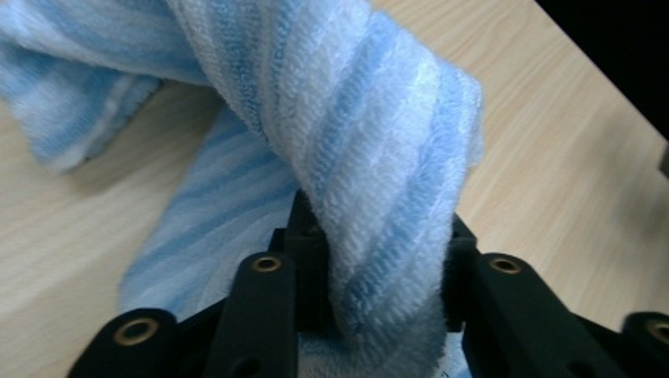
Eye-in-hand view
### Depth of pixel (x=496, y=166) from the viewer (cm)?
That's 22.0 centimeters.

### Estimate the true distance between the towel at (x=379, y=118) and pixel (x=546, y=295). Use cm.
~4.8 centimeters

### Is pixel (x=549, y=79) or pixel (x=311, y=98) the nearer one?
pixel (x=311, y=98)

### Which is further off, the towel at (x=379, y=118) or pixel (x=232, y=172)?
Pixel (x=232, y=172) is further.

